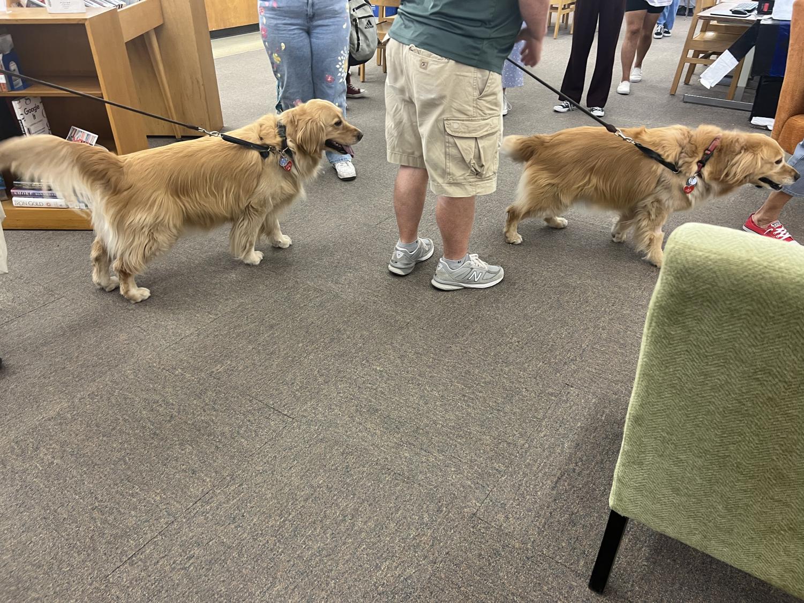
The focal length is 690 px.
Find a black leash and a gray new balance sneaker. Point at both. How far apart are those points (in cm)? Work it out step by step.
Black leash: pixel (602, 122), depth ≈ 240.3 cm
Gray new balance sneaker: pixel (466, 275), depth ≈ 248.2 cm
Gap across the image ≈ 70.9 cm
Depth gap = 248.2 − 240.3 = 7.9 cm
Total distance = √(gap across the image² + depth gap²) = √(70.9² + 7.9²) = 71.3 cm
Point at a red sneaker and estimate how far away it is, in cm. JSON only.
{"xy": [769, 231], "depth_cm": 279.2}
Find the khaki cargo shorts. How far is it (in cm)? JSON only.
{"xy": [443, 120], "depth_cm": 210.8}
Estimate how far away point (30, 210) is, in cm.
284.5
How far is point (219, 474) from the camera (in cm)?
182.9
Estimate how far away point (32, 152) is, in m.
2.113
